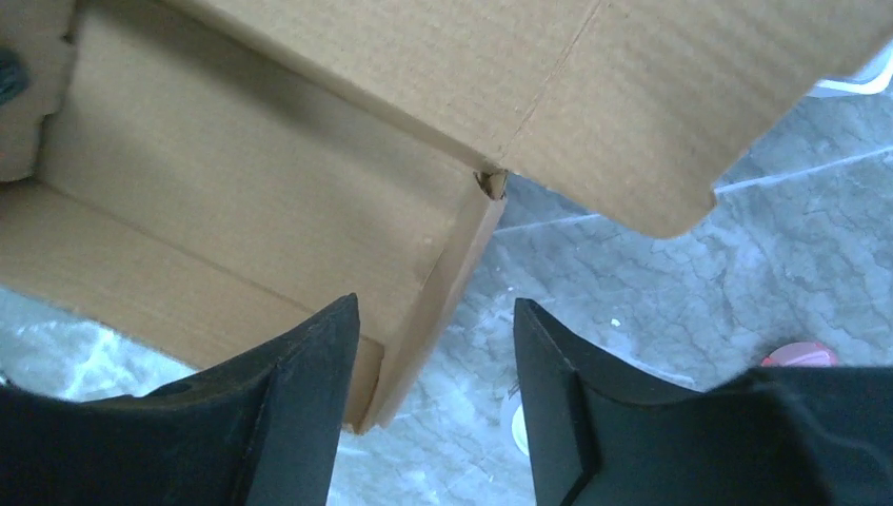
I need to center on the box seen at (227, 200). Shift left or right?
Answer:
Left
The box seen at (227, 200): how far in front of the fingers, along the direction the hand points? Measure in millimeters.
Answer:
Around 53 millimeters
